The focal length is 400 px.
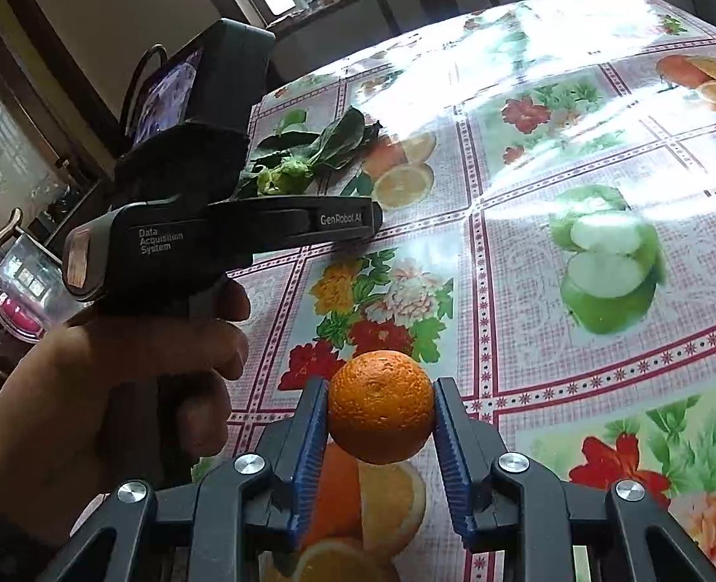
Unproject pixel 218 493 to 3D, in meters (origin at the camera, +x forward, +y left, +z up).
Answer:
(0.070, 0.028, -0.041)

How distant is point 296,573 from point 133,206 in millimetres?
151

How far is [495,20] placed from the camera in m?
0.34

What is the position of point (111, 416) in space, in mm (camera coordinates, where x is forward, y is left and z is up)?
(122, 91, -46)

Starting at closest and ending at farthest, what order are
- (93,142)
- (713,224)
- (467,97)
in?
(713,224) < (467,97) < (93,142)

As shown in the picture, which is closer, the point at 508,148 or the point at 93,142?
the point at 508,148

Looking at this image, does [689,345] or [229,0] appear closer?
[689,345]

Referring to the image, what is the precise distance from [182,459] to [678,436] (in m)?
0.19

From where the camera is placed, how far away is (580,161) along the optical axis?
0.20 m

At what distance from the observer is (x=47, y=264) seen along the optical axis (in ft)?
1.33

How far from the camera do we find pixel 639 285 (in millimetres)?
131

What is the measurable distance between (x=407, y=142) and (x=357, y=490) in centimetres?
25.2

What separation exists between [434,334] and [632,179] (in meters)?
0.13

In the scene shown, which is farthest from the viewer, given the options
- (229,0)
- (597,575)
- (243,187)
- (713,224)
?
(229,0)

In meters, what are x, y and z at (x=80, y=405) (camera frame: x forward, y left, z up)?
(0.106, 0.093, -0.038)

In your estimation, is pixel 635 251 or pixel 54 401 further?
pixel 635 251

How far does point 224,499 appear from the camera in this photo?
0.07 metres

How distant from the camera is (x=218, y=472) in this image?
0.250ft

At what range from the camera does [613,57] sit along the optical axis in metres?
0.23

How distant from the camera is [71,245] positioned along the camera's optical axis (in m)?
0.12

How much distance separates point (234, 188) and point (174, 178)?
24 millimetres

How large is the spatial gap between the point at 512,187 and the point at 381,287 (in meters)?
0.10

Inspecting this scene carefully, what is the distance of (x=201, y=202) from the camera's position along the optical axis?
0.408 ft
